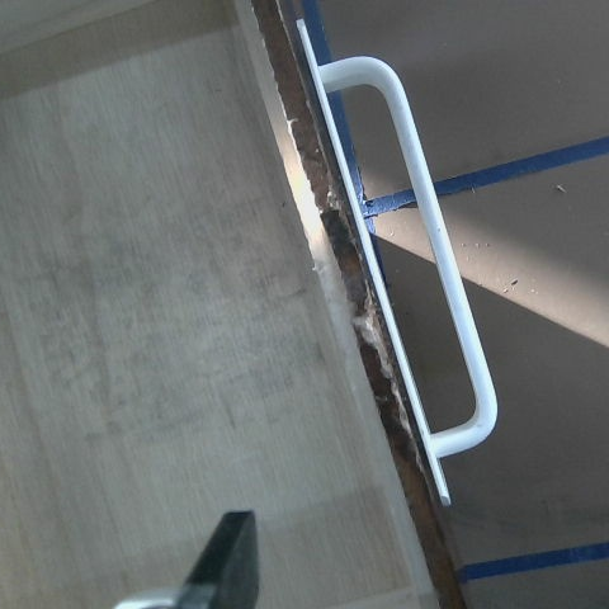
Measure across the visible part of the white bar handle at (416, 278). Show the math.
Physical span ≈ 16.1 cm
Edges: (350, 58), (467, 448)
Span in the image = √((467 − 350)² + (448 − 58)²) = 407 px
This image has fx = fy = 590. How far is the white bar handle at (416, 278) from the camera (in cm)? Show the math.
Depth = focal length × physical span / span in the image = 590 × 16.1 / 407 = 23.3 cm
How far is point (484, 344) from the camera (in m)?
0.366
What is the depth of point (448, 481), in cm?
37.5
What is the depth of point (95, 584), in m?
0.284
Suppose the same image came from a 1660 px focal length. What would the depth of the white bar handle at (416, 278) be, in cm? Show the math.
Depth = focal length × physical span / span in the image = 1660 × 16.1 / 407 = 65.7 cm
